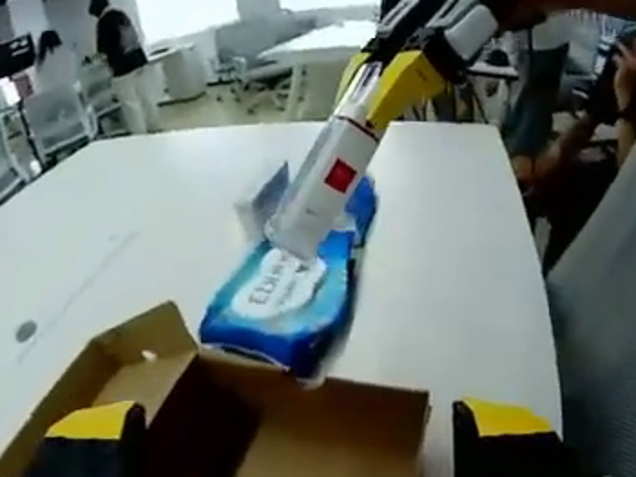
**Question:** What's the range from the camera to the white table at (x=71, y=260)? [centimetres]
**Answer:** about 51.4 centimetres

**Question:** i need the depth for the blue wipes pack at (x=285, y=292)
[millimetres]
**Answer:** about 357 millimetres

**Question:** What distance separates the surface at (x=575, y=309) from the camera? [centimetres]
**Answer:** about 30.5 centimetres

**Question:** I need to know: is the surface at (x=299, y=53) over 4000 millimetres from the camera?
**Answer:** no

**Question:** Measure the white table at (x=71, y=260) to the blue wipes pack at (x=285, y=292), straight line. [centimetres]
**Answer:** about 39.0 centimetres

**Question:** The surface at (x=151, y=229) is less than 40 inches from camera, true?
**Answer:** yes

